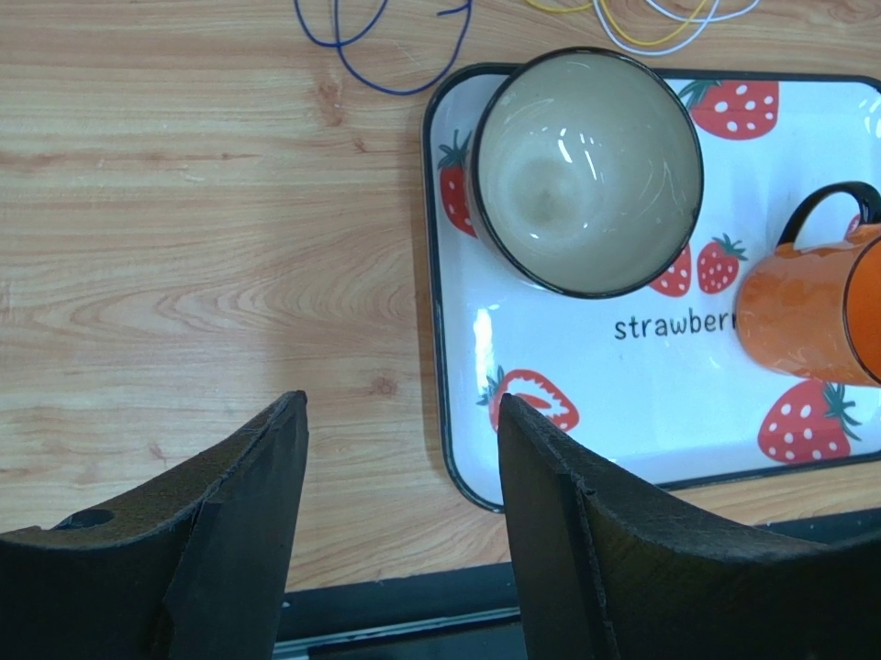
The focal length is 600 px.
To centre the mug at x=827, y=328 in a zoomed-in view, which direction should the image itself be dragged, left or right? left
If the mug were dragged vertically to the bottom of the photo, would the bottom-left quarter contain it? no
